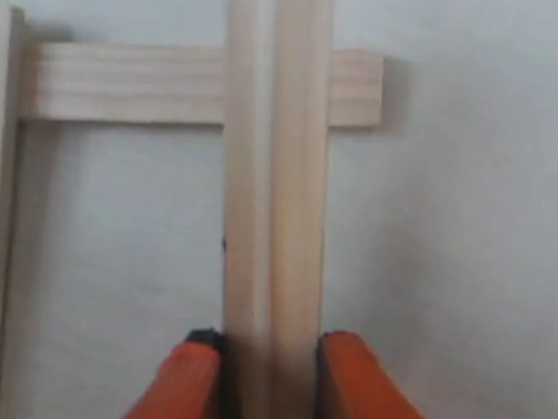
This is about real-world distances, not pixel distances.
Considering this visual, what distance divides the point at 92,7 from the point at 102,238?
0.06 metres

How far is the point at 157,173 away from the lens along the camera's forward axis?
158mm

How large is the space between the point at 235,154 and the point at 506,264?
3.24 inches

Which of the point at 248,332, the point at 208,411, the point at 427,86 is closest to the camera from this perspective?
the point at 208,411

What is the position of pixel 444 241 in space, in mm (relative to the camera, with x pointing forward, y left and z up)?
(157, -40, -8)

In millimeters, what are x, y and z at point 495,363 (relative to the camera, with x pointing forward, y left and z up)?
(158, -52, -37)

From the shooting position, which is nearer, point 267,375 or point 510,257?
point 267,375

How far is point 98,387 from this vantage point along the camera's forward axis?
16.4 cm

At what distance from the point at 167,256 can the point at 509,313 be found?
3.29 inches

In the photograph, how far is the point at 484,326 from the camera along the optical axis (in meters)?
0.16

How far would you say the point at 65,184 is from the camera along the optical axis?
0.16 metres

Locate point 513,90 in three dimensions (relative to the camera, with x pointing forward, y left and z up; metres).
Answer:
(0.153, -0.055, 0.028)

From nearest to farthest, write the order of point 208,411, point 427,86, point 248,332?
point 208,411 → point 248,332 → point 427,86

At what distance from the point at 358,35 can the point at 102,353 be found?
0.10 metres

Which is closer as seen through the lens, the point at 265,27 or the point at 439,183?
the point at 265,27

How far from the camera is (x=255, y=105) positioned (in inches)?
4.13

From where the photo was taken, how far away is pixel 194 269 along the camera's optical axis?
0.16m

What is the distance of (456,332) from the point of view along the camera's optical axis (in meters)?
0.16

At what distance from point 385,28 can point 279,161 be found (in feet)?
0.21

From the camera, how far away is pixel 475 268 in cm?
15.7

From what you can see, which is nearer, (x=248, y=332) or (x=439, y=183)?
(x=248, y=332)

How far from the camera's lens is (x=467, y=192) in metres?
0.16

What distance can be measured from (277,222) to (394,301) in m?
0.06
